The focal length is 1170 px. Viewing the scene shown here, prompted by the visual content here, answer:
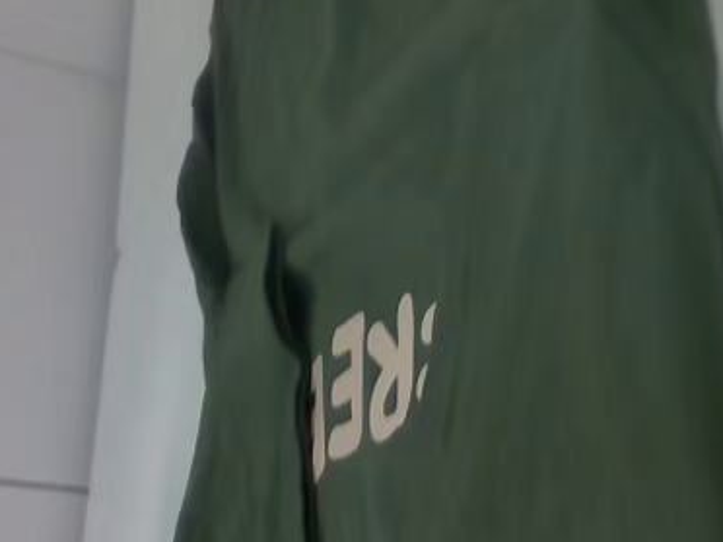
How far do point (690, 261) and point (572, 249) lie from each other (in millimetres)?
40

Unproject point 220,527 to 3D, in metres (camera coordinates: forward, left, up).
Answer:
(0.563, 0.067, -0.122)

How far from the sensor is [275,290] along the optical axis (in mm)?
561

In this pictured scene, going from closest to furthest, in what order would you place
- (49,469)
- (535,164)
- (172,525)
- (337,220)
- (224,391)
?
(535,164), (337,220), (224,391), (172,525), (49,469)

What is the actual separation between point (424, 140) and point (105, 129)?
32.00 inches

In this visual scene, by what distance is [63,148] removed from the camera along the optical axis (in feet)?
3.821

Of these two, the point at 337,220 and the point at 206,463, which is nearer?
the point at 337,220

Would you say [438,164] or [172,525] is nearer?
[438,164]

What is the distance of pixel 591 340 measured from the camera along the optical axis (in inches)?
11.88

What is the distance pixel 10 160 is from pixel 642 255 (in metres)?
0.936

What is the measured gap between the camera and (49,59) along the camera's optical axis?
1.194 meters

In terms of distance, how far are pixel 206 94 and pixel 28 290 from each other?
0.396 metres

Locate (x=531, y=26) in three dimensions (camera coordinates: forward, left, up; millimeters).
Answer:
(364, -52, 75)

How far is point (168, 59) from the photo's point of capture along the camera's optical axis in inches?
39.11

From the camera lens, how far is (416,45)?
458 millimetres

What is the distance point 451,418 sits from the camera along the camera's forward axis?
36.6 centimetres

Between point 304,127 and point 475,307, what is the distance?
0.238 meters

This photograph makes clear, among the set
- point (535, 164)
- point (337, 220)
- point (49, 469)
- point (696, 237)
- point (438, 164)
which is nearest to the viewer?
point (696, 237)

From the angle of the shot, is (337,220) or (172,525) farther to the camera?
(172,525)

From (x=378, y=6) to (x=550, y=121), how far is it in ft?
0.626

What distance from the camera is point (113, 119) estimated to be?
3.935 feet

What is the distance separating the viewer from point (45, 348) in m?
1.081

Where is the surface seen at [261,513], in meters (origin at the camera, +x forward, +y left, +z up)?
(0.520, 0.044, -0.107)
